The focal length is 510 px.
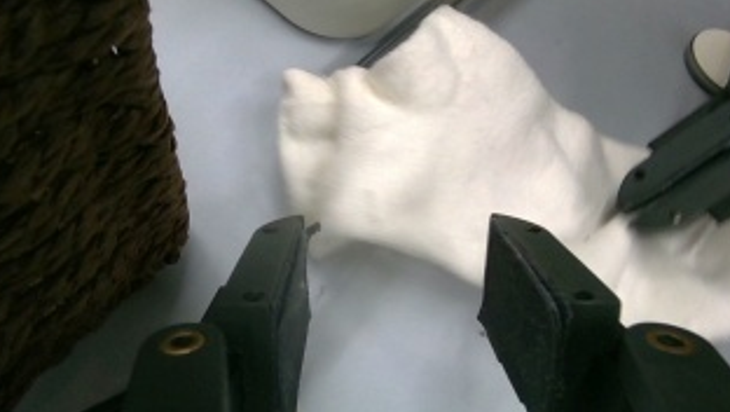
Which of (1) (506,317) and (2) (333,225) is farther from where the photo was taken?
(2) (333,225)

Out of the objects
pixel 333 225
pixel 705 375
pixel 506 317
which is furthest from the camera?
pixel 333 225

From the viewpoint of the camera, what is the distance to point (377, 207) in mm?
114

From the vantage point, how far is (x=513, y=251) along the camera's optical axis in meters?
0.085

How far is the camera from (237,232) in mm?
138

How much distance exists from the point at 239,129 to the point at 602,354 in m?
0.117

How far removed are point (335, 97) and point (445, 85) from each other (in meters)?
0.029

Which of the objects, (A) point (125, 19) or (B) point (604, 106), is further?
(B) point (604, 106)

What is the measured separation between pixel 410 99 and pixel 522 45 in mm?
89

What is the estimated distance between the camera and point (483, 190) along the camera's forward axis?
0.131 m

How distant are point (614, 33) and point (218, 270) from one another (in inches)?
7.33

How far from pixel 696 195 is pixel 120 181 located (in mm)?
139

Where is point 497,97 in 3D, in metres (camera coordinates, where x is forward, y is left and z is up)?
(0.134, -0.034, 0.028)

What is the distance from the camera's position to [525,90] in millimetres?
139

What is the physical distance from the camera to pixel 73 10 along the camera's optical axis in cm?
5.5

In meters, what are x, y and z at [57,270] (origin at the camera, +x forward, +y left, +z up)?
(0.089, 0.056, -0.012)

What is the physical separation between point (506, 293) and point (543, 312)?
1.4 cm

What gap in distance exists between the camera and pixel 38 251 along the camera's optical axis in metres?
0.081

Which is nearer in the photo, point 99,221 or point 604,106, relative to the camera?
point 99,221

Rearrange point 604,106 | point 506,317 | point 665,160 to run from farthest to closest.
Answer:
1. point 604,106
2. point 665,160
3. point 506,317

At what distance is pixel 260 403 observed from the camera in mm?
68

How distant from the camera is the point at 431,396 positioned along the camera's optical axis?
131mm

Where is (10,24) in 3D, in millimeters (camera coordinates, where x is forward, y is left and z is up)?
(50, 35, 18)
